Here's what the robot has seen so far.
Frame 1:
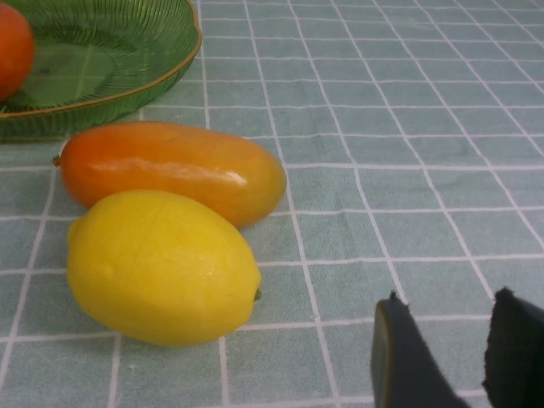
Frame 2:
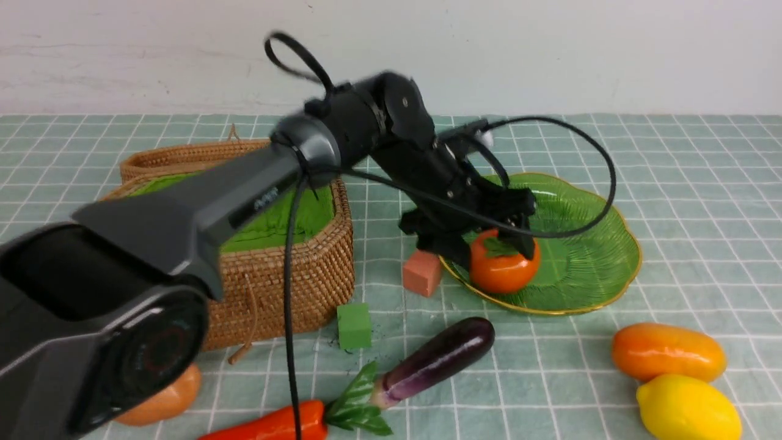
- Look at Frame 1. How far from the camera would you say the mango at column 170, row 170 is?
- 25 cm
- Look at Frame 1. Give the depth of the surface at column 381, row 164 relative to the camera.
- 36 cm
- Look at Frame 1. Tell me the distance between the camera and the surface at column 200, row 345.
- 24 cm
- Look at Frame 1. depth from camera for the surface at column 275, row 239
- 30 cm
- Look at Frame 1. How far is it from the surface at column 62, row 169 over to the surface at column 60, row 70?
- 18 cm
